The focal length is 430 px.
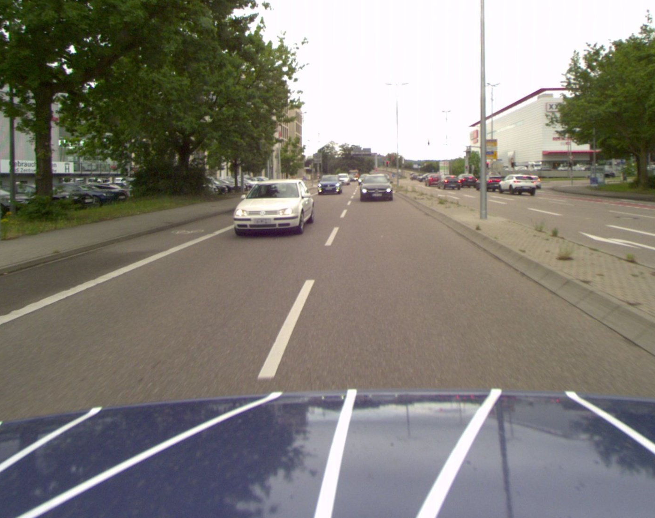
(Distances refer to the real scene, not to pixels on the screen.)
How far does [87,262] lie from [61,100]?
9117 mm

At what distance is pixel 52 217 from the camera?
13.4 metres

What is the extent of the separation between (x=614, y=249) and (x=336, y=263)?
5.96m

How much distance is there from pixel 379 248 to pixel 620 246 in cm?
534

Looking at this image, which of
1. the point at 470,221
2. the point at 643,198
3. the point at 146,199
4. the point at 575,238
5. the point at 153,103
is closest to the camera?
the point at 575,238

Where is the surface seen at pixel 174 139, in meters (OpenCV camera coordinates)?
(-8.71, -6.89, 24.30)

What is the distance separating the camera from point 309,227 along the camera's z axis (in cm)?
1363

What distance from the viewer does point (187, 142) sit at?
25.3 metres

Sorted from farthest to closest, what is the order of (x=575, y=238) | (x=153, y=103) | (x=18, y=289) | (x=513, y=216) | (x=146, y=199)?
(x=146, y=199), (x=153, y=103), (x=513, y=216), (x=575, y=238), (x=18, y=289)

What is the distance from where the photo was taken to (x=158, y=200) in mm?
23522

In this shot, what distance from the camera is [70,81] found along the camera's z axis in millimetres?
12121

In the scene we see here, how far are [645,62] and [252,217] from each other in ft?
106

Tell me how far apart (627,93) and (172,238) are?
107 feet

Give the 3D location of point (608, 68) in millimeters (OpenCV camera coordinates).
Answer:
(24311, -16198, 32917)

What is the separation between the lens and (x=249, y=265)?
8314 mm

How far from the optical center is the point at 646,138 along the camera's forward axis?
32411mm

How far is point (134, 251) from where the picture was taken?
10.3m

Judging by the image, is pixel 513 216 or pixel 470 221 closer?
pixel 470 221

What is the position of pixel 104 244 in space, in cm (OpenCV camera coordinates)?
(-534, -43, 1079)

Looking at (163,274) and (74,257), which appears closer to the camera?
(163,274)

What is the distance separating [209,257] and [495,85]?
195 feet

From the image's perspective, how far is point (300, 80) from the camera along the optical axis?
74.8 feet

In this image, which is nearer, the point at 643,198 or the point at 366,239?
the point at 366,239
